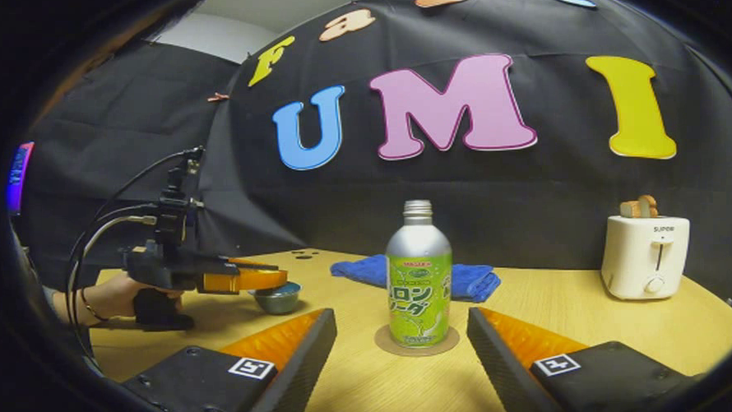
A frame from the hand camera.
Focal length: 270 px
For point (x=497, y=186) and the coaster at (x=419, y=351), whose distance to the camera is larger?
Point (x=497, y=186).
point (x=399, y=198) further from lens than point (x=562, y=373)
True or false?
True.
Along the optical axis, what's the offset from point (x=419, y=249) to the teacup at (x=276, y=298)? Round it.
Roughly 10 centimetres.
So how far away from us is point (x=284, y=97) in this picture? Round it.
Roughly 83 centimetres.
